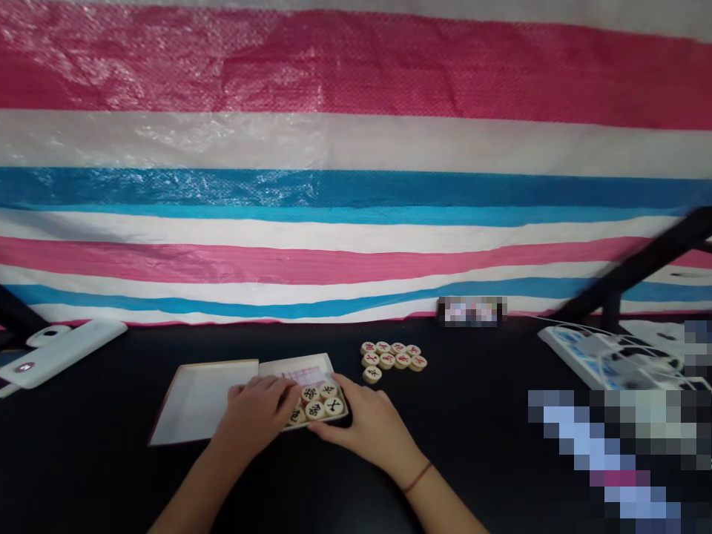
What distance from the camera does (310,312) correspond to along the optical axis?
1.388 ft

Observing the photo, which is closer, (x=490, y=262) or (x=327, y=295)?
(x=327, y=295)

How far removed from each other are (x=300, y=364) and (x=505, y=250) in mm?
423

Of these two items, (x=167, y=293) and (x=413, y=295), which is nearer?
(x=167, y=293)

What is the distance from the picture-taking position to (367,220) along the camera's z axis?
11.29 inches

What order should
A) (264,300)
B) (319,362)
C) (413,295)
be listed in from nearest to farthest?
(264,300)
(319,362)
(413,295)

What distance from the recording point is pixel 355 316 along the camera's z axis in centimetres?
50.4

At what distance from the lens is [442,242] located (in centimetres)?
34.1

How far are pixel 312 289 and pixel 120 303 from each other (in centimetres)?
33.1

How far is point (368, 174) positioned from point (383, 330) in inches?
18.51

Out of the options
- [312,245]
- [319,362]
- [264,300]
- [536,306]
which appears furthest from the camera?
[536,306]

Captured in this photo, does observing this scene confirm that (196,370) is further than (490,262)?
No

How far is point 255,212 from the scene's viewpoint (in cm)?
25.3

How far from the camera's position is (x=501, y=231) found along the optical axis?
0.354m

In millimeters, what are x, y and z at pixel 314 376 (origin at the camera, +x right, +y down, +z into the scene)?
(-71, 243, 387)

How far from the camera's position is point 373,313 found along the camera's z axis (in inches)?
20.40

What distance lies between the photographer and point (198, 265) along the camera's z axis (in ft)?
0.990

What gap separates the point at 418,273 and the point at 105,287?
477mm

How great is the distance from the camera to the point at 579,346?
545 mm

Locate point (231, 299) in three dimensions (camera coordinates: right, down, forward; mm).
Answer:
(-194, 67, 340)

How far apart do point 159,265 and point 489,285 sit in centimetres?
60.3

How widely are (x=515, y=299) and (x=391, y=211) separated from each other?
1.632 feet

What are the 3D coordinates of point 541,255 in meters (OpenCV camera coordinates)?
(0.324, -0.028, 0.472)
